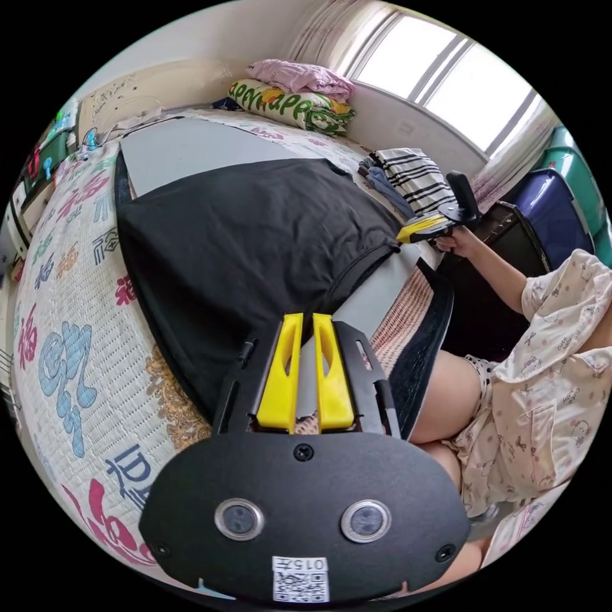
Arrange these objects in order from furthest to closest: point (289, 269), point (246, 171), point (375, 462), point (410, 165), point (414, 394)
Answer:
point (410, 165), point (246, 171), point (289, 269), point (414, 394), point (375, 462)

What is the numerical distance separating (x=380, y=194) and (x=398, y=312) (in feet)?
1.997

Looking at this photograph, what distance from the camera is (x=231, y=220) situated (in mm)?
282

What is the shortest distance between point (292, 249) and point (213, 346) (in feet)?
0.652

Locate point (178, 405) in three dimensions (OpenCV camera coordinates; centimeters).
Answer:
(-16.1, 11.7, 17.2)

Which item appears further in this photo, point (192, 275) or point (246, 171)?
point (246, 171)

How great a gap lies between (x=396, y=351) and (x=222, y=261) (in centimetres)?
31.8

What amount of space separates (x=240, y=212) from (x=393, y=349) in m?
0.375

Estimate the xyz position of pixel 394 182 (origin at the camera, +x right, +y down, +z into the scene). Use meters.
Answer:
(0.363, -0.543, 0.583)

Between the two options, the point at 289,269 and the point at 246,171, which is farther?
the point at 246,171

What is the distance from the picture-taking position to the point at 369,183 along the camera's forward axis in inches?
26.23

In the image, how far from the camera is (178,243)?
9.18 inches

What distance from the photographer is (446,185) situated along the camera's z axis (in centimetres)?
55.0

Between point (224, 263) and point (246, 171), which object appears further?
point (246, 171)

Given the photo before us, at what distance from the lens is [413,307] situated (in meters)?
0.357

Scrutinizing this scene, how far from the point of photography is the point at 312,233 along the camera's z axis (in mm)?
324

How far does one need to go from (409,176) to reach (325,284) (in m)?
0.715

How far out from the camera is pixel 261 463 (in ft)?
0.138

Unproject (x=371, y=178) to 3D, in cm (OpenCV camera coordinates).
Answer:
(28.3, -59.5, 63.6)

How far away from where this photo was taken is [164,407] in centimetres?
16.3

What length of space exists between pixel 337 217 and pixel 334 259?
134 millimetres

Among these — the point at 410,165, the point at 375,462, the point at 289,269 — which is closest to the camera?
the point at 375,462

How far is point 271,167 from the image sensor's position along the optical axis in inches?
16.07
